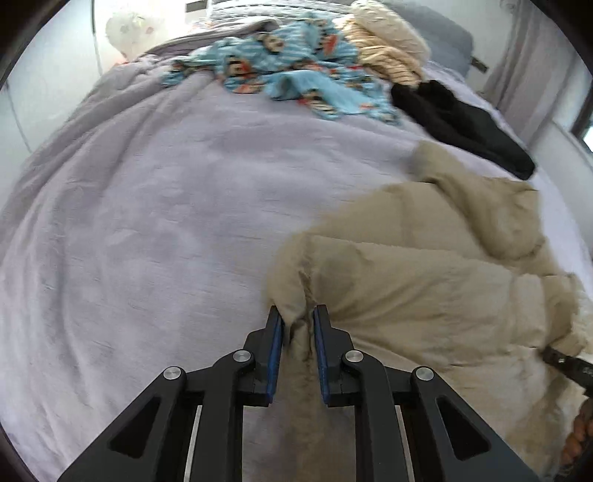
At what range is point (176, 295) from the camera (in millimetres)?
141

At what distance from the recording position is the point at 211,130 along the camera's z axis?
0.250 m

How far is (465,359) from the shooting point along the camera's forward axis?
0.360ft

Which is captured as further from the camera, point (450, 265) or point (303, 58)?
point (303, 58)

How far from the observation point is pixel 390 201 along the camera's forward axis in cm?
16.7

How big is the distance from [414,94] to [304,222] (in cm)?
43.5

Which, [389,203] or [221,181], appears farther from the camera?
[221,181]

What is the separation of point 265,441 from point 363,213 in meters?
0.167

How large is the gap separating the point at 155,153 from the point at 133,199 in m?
0.083

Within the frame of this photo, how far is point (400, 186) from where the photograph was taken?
173 mm

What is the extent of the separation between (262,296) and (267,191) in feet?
0.319

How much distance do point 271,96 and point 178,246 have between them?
252 millimetres

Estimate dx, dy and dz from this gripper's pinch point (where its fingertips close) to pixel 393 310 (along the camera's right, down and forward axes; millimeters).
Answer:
(57, -1, -6)

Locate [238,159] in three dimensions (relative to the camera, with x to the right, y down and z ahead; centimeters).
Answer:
(-6.3, -10.0, 22.2)

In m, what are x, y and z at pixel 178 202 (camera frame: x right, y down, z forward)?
(-0.111, -0.048, 0.188)

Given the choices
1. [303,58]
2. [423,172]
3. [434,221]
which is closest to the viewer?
[434,221]

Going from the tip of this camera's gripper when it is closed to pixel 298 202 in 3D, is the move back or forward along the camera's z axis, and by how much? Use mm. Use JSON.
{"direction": "forward", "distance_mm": 61}

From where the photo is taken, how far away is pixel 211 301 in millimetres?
142

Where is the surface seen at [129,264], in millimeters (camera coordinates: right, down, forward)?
(-136, 9, 148)

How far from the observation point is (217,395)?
0.183 ft

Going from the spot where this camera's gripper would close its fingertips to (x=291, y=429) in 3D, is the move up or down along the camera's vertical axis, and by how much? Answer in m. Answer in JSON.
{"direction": "down", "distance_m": 0.066}

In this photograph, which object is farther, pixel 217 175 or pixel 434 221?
pixel 217 175

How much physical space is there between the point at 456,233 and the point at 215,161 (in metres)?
0.247

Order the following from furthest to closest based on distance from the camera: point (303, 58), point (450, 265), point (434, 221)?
point (303, 58) > point (434, 221) > point (450, 265)

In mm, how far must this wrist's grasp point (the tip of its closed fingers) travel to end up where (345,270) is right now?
37

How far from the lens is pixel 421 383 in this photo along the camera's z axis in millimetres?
59

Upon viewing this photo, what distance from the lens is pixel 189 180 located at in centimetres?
20.4
